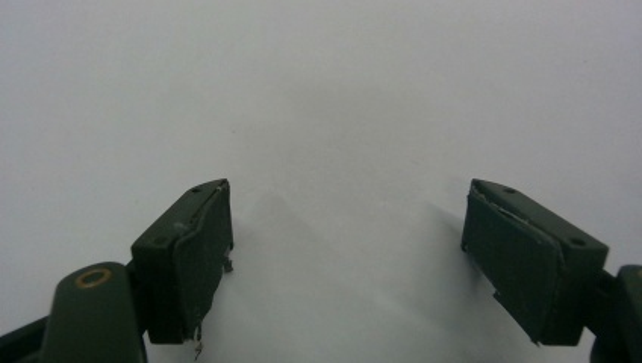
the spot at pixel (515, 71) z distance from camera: 14.9 cm
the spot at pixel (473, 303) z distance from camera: 10.4 cm
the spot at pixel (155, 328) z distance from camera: 6.6 cm
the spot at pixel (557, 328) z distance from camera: 6.4 cm
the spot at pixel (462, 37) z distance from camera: 16.2 cm
